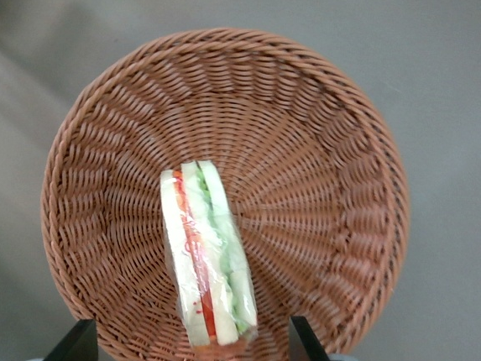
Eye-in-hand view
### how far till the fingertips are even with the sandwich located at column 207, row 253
Approximately 6.0 cm.

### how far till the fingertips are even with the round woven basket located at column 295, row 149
Approximately 13.8 cm.

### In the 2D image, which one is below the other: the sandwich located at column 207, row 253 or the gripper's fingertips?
The gripper's fingertips.

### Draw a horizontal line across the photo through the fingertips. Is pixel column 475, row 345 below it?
Yes.

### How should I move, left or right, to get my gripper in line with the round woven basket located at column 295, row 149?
Right!

